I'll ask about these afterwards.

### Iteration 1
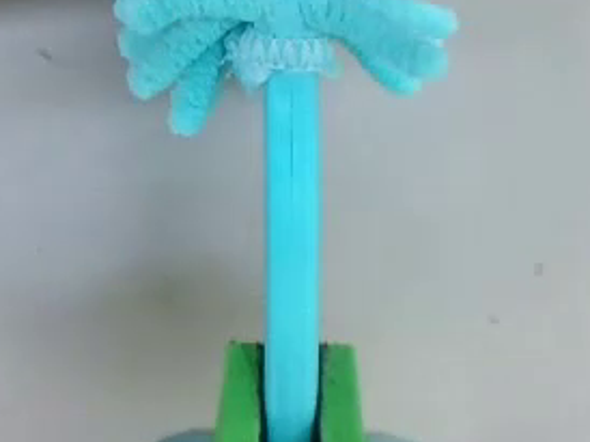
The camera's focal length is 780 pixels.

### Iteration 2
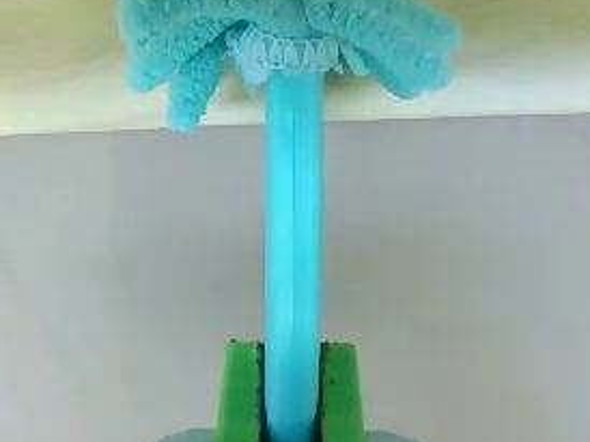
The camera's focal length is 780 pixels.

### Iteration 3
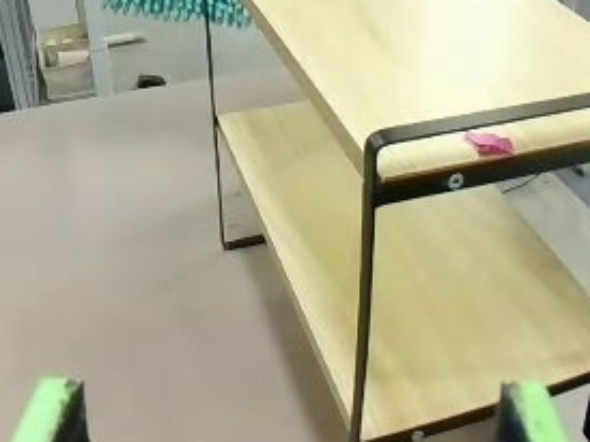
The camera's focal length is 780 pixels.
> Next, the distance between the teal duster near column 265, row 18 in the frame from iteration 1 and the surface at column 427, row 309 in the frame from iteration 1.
approximately 0.181 m
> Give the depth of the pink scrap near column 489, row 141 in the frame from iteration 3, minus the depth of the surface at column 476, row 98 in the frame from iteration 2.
0.147 m
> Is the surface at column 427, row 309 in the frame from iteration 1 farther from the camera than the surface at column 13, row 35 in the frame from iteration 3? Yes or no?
no
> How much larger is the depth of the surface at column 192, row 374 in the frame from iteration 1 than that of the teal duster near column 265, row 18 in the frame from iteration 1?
approximately 0.144 m
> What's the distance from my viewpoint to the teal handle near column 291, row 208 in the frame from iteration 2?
approximately 0.127 m
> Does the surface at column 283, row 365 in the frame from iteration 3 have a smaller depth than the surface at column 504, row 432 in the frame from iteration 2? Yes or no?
no
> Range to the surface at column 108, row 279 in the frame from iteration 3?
approximately 0.796 m
